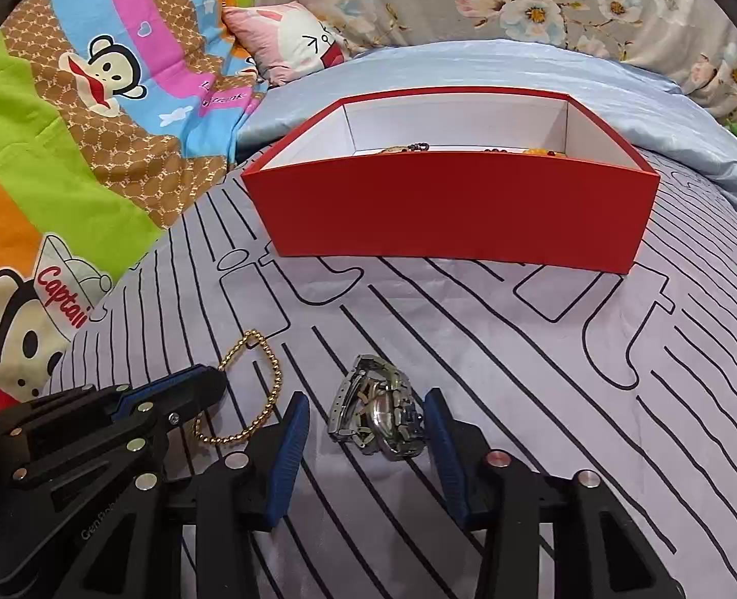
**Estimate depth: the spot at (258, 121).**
42.3 cm.

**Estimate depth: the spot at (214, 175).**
40.3 cm.

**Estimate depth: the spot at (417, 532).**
9.0 cm.

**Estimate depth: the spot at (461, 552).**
8.1 cm.

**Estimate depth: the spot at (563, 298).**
14.1 cm.

